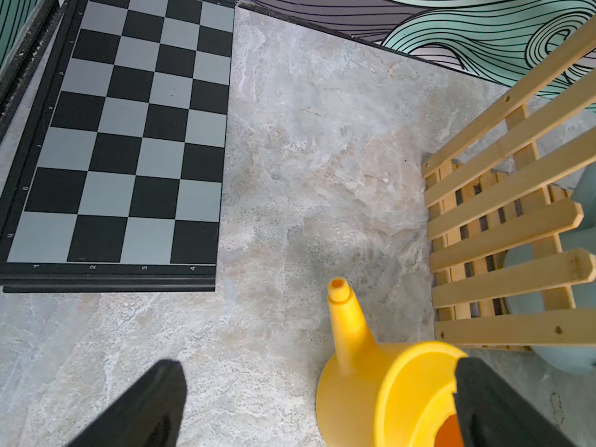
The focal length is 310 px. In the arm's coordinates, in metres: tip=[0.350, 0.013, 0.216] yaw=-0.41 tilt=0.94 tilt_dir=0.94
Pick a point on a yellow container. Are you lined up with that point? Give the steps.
Yellow container: pixel (385, 397)
Spot straight below the gripper: (252, 361)
Error right in the image ≈ 0.076 m
Error up in the image ≈ -0.018 m
Image right, in the arm's axes = (cos(yaw), sin(yaw)) = (cos(-0.41), sin(-0.41)) = (0.917, -0.399)
Image up, in the arm's axes = (-sin(yaw), cos(yaw)) = (0.399, 0.917)
Move = error right · image right + error up · image up = 0.076 · (0.917, -0.399) + (-0.018) · (0.399, 0.917) = (0.063, -0.047) m
Target = tip + move = (0.350, 0.013) + (0.063, -0.047) = (0.413, -0.034) m
Length of the move = √(0.063² + (-0.047)²) = 0.079 m
Lined up (within 0.02 m)? 0.079 ≥ 0.02, so no
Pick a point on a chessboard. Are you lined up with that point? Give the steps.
Chessboard: pixel (106, 219)
Spot straight below the gripper: (252, 361)
Error right in the image ≈ -0.129 m
Error up in the image ≈ 0.098 m
Image right, in the arm's axes = (cos(yaw), sin(yaw)) = (cos(-0.41), sin(-0.41)) = (0.917, -0.399)
Image up, in the arm's axes = (-sin(yaw), cos(yaw)) = (0.399, 0.917)
Move = error right · image right + error up · image up = -0.129 · (0.917, -0.399) + 0.098 · (0.399, 0.917) = (-0.079, 0.141) m
Target = tip + move = (0.350, 0.013) + (-0.079, 0.141) = (0.271, 0.154) m
Length of the move = √((-0.079)² + 0.141²) = 0.162 m
Lined up (within 0.02 m)? 0.162 ≥ 0.02, so no
